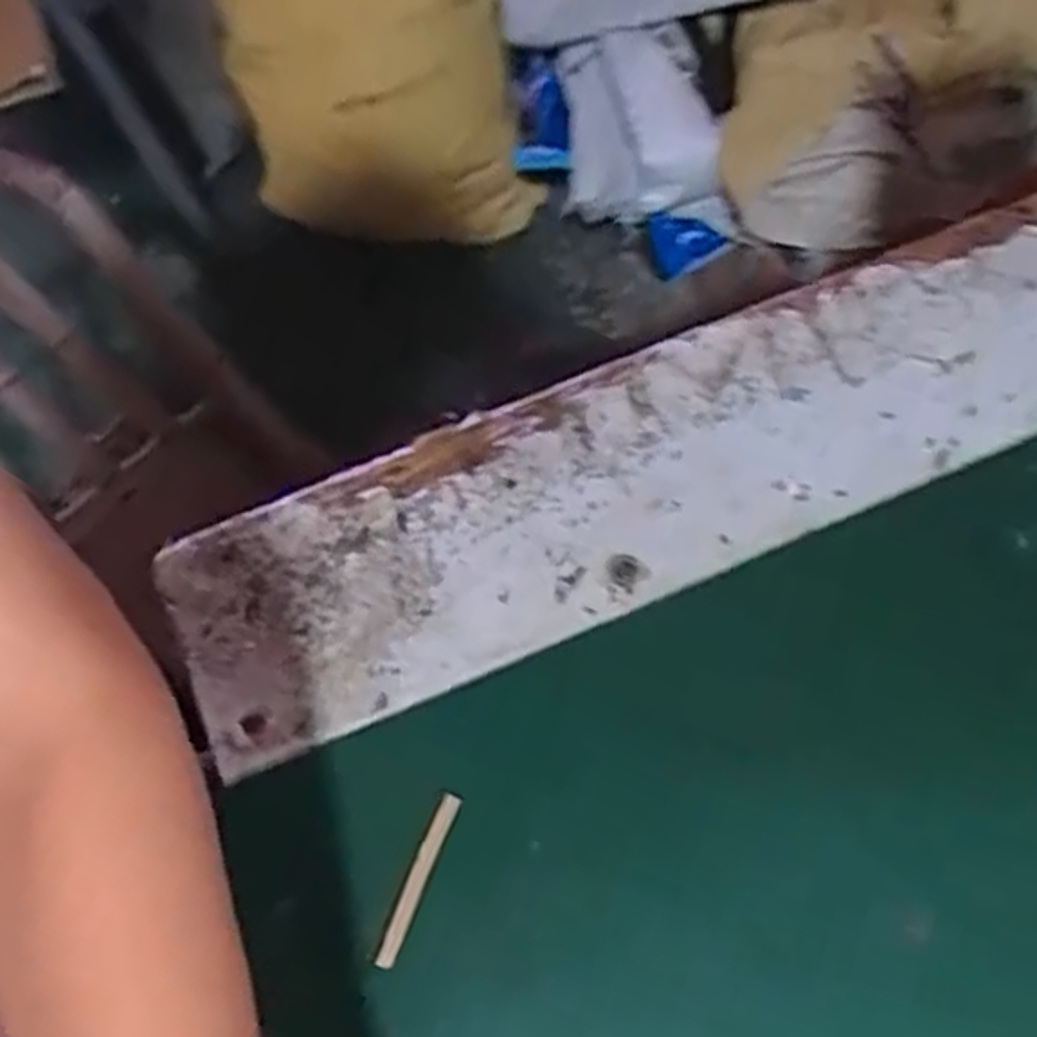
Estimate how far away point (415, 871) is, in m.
0.537
